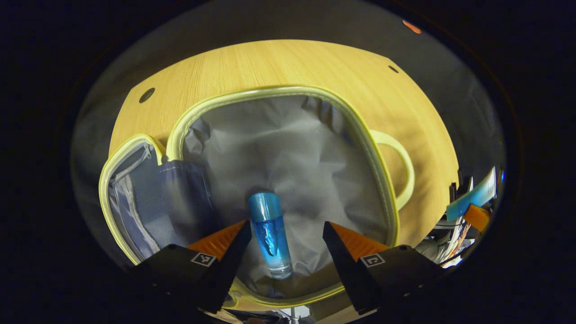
What is the true 3D distance from the open suitcase at (288, 94) to the spot at (323, 200)?
[A] 7 inches [B] 3 inches
A
What is the true 3D distance from the spot at (236, 199) to the spot at (333, 71)?
[A] 9 inches [B] 15 inches
B
What is the true 3D distance from the spot at (319, 88) to the spot at (245, 132)?
[A] 5 inches [B] 7 inches
A
Tell me: the spot at (245, 132) or the spot at (319, 88), which is nearer the camera?
[A] the spot at (319, 88) [B] the spot at (245, 132)
A
Where along the depth axis is the open suitcase at (288, 94), counting from the camera?
[A] 3 inches [B] 6 inches
B
distance camera the spot at (236, 199)
[A] 7 inches [B] 15 inches
A
